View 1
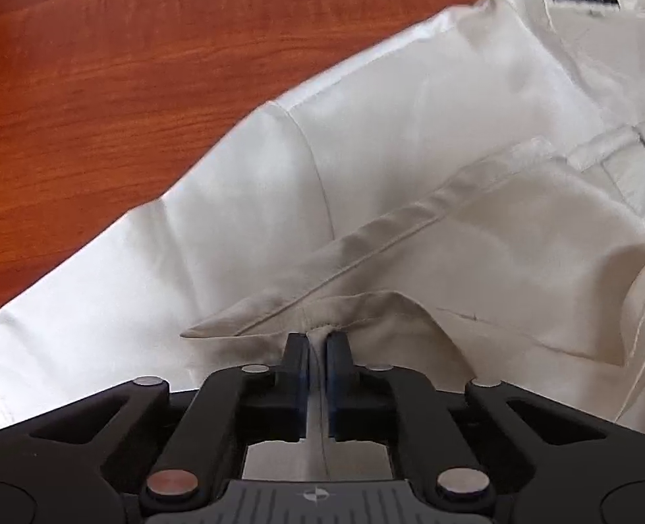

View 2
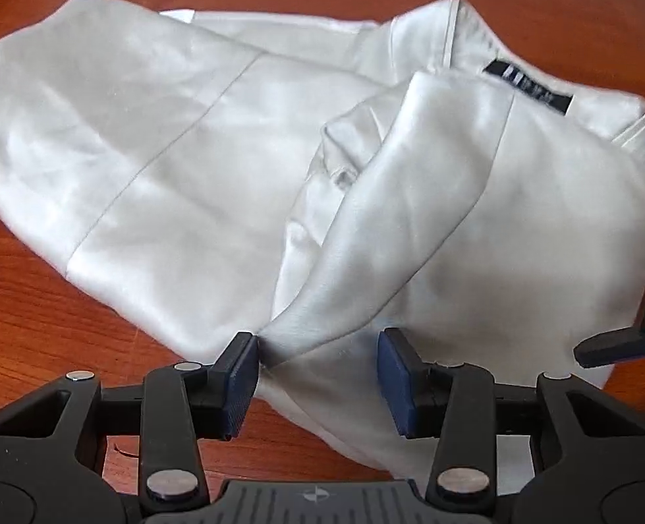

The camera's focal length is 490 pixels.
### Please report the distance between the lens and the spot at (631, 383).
17.9 cm

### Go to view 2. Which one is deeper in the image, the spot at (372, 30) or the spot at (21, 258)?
The spot at (372, 30)

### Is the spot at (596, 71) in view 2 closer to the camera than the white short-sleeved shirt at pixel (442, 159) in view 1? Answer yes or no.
No

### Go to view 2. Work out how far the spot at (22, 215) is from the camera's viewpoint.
18.4 cm

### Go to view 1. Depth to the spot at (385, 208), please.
19.5 cm

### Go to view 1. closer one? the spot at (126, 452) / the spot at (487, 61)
The spot at (126, 452)

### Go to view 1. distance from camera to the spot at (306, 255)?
18.7 cm

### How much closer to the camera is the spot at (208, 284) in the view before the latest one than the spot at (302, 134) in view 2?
3.1 cm

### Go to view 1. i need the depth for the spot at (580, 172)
18.6 cm

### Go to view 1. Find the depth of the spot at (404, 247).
18.6 cm

